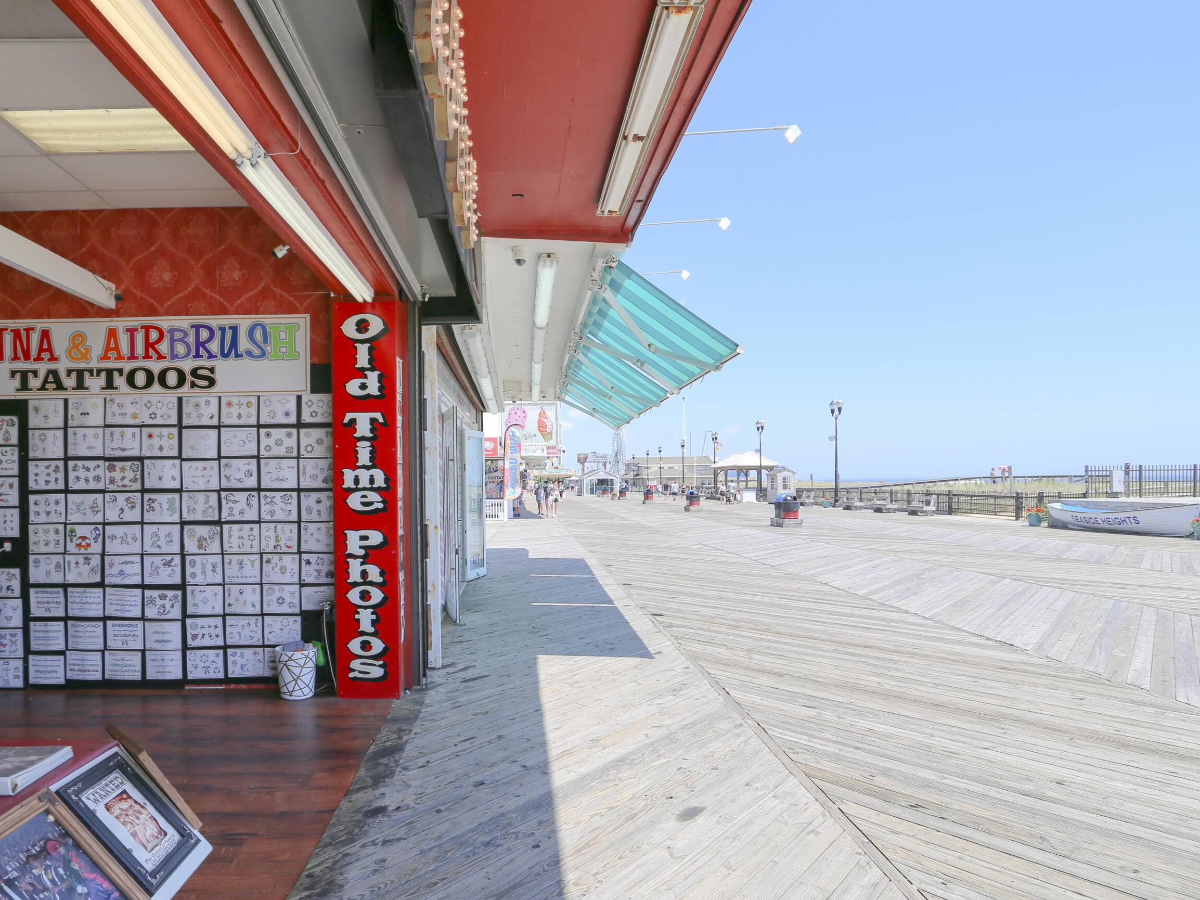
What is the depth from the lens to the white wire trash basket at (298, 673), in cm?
452.3
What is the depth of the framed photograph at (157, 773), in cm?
164.3
